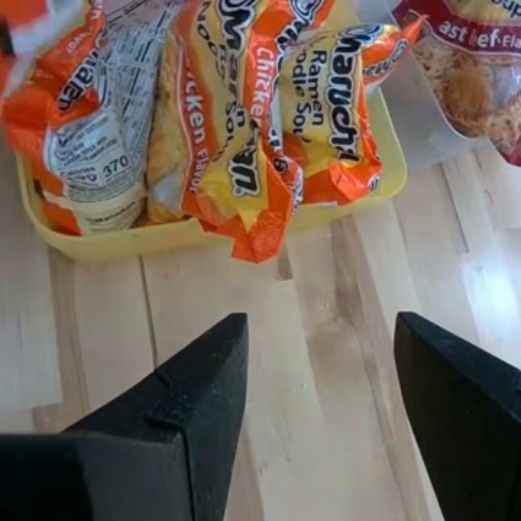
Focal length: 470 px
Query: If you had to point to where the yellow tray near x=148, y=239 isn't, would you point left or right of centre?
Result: right
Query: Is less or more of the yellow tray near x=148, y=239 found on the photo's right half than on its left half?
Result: less
